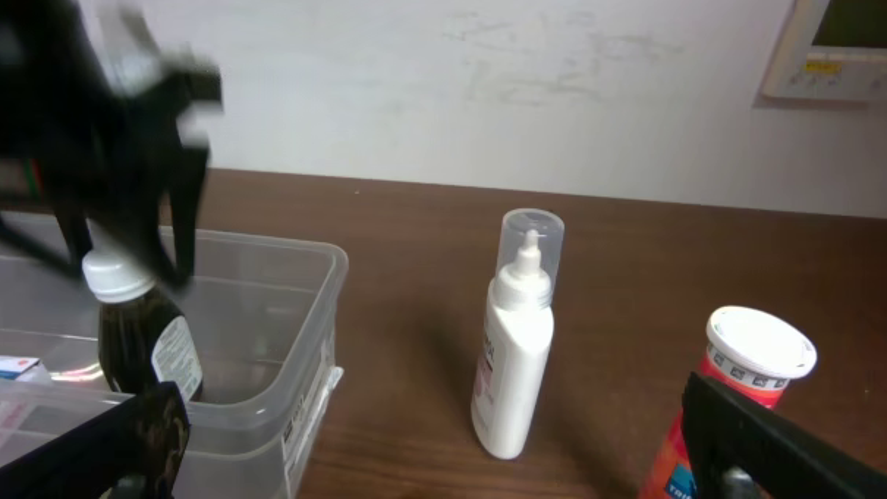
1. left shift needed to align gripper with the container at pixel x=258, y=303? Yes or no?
yes
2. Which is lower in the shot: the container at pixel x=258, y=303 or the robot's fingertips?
the robot's fingertips
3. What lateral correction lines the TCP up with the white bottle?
5.0 cm right
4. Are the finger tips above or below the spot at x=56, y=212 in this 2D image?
below
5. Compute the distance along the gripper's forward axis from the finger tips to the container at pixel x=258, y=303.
approximately 19.1 cm
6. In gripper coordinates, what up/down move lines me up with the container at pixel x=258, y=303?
9.9 cm down
